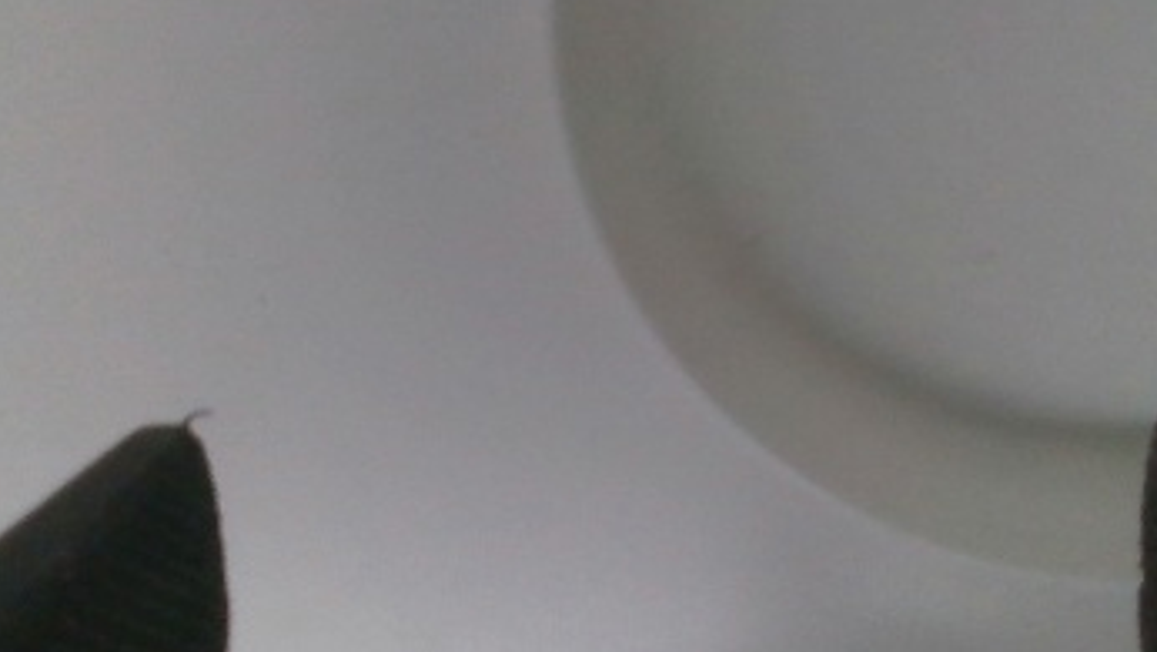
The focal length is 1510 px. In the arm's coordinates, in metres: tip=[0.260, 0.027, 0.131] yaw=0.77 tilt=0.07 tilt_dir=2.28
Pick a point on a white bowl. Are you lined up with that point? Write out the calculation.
White bowl: at (1131, 11)
Where the gripper would land: (657, 102)
Gap right in the picture ≈ 0.071 m
Gap up in the picture ≈ 0.010 m
Picture right, in the arm's axes = (cos(yaw), sin(yaw)) = (cos(0.77), sin(0.77)) = (0.718, 0.696)
Picture up, in the arm's axes = (-sin(yaw), cos(yaw)) = (-0.696, 0.718)
Move = gap right × picture right + gap up × picture up = 0.071 × (0.718, 0.696) + 0.010 × (-0.696, 0.718) = (0.044, 0.057) m
New position = tip + move = (0.260, 0.027) + (0.044, 0.057) = (0.304, 0.084) m
Distance to move = √(0.044² + 0.057²) = 0.072 m
Lined up (within 0.02 m)? 0.072 ≥ 0.02, so no
